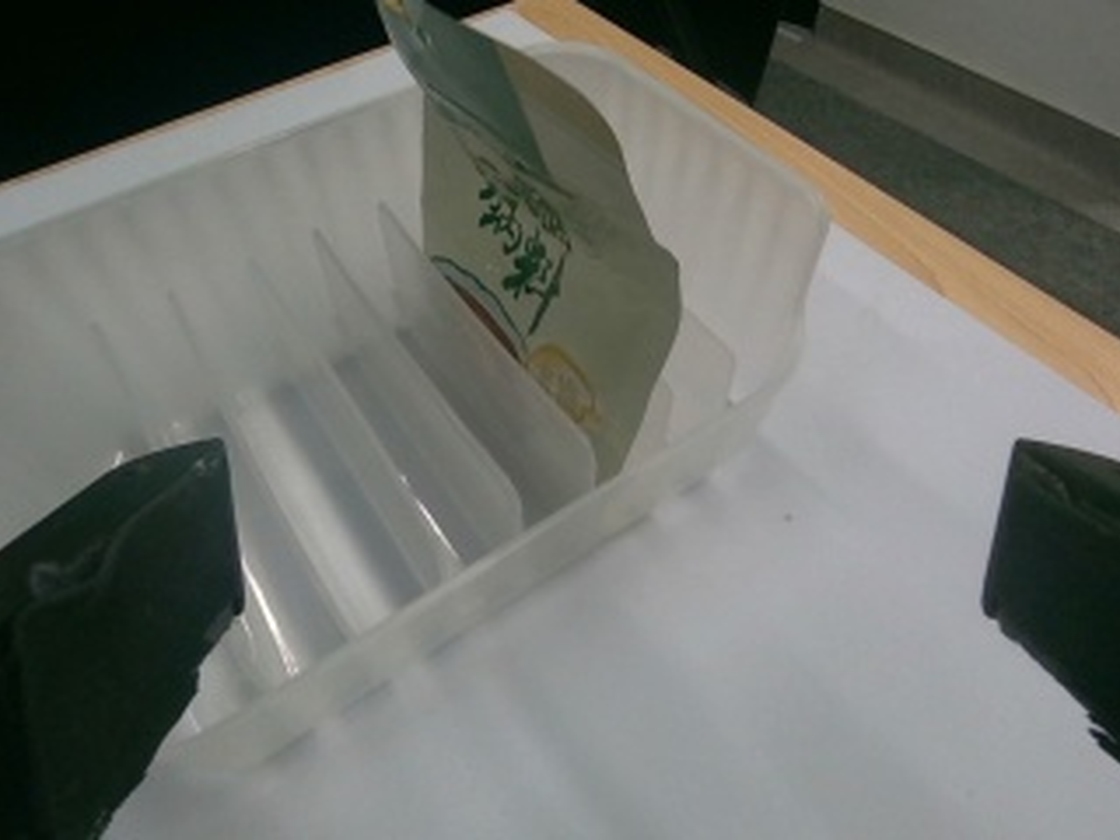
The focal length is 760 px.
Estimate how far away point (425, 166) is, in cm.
23.4
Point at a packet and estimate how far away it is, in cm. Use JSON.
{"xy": [544, 250], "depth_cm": 20.8}
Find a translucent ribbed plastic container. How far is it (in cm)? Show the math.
Location: (215, 306)
Edges: (276, 140), (459, 628)
Apparent size = sqrt((459 - 276)**2 + (628 - 140)**2) = 521 px
Real size ~ 16.0 cm
Depth = focal length * real size / apparent size = 760 * 16.0 / 521 = 23.3 cm
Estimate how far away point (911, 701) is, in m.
0.221
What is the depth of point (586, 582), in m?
0.244
